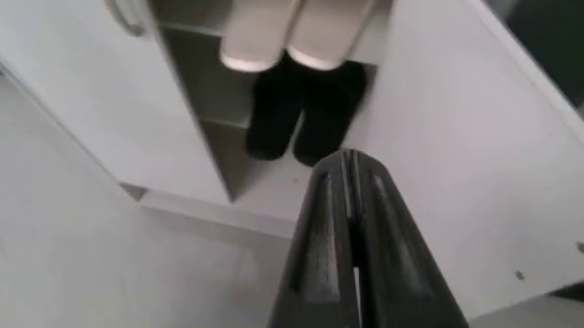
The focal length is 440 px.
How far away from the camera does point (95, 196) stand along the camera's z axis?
3.943 feet

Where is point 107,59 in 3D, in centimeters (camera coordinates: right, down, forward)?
(-21.7, -12.2, 53.3)

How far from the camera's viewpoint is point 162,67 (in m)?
0.53

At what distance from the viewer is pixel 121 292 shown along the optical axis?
3.623 feet

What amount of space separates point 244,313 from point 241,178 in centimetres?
33.6

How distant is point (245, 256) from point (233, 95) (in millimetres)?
454

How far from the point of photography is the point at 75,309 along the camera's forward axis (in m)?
1.09

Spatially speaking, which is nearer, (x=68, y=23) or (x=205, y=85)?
(x=68, y=23)

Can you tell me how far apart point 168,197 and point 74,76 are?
61.4cm

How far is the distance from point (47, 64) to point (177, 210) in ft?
2.11

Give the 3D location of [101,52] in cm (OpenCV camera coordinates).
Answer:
(-22.0, -12.8, 52.4)

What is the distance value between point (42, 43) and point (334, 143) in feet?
1.49

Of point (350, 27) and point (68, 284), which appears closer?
point (350, 27)

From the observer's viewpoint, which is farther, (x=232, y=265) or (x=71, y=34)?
(x=232, y=265)

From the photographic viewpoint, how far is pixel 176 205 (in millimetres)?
1155

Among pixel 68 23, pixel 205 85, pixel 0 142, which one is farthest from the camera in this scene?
pixel 0 142

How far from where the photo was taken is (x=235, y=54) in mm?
567

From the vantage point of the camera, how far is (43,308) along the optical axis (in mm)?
1102

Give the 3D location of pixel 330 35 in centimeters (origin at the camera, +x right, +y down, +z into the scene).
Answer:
(5.0, -17.0, 58.6)

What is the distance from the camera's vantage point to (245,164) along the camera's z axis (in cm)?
103.9

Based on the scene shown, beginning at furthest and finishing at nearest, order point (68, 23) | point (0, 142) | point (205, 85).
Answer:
point (0, 142) → point (205, 85) → point (68, 23)

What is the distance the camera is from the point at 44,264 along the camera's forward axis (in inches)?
45.01

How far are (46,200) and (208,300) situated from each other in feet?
1.74
